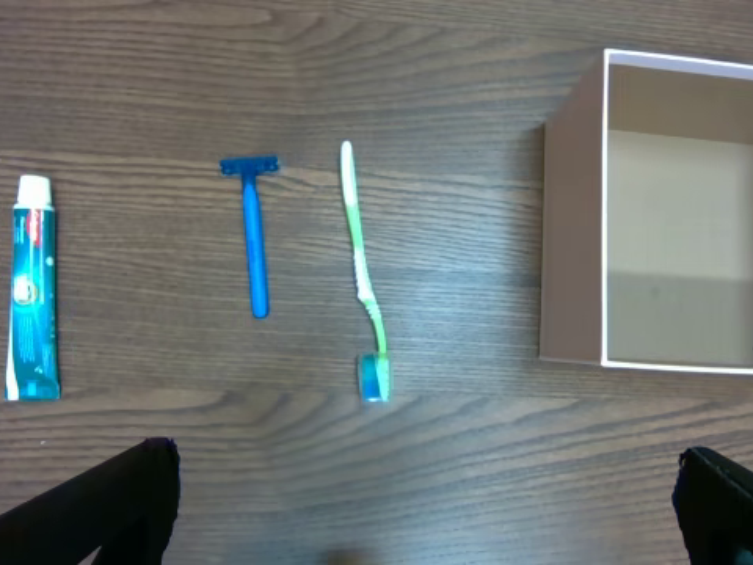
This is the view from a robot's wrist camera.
Stitching this image onto the left end of a panorama, would the teal toothpaste tube at (32,360) sit nearer the stitch line than the far edge?
a. no b. yes
Answer:
a.
Suppose the image is mirrored so that its top and bottom trade places. Is the teal toothpaste tube at (32,360) then on the left or right side?
a. right b. left
Answer:
b.
If you pan a magnifier downward starting at the photo's top edge, which of the teal toothpaste tube at (32,360) or the blue plastic razor at (245,167) does it pass over first?
a. the blue plastic razor b. the teal toothpaste tube
Answer:
a.
Should a hand pushing the blue plastic razor at (245,167) toward the gripper rest on its left side, camera's view?
a. no b. yes
Answer:
b.
